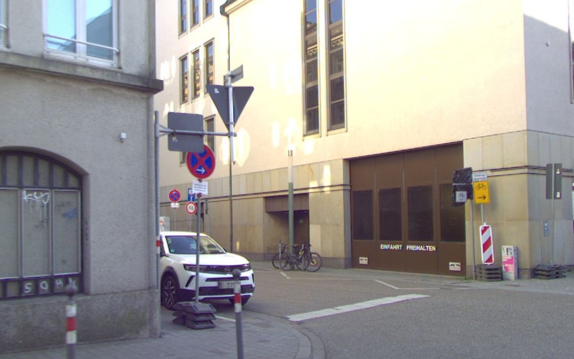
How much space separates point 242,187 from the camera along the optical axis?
81.9 feet

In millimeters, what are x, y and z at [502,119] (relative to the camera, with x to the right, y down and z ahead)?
(6071, -1618, 15762)

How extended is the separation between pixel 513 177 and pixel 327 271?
631 cm

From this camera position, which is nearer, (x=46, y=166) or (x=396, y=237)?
(x=46, y=166)

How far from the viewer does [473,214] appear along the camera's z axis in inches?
639

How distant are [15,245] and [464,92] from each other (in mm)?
14137

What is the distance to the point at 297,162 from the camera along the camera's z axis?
22.1 meters

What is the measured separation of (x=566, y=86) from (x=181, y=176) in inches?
765

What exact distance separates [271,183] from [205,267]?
45.7ft

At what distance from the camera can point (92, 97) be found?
6.78 metres

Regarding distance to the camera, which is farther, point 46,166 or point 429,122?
point 429,122

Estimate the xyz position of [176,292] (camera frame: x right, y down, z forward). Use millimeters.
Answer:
(-2128, 2094, 9563)

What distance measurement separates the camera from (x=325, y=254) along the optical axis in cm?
2067

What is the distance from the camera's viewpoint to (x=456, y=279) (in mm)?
14379

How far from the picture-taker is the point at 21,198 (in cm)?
608

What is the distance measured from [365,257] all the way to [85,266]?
565 inches

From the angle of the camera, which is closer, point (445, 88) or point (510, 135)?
point (510, 135)

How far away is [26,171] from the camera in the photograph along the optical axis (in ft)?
20.5

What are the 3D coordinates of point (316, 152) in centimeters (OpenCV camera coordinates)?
(116, -105, 2126)

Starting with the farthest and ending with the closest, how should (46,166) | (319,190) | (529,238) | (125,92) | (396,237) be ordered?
(319,190) → (396,237) → (529,238) → (125,92) → (46,166)

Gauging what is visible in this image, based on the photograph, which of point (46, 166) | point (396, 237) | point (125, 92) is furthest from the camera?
point (396, 237)

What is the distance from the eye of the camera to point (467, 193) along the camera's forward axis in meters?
15.7

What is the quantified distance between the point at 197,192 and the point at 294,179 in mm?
7976
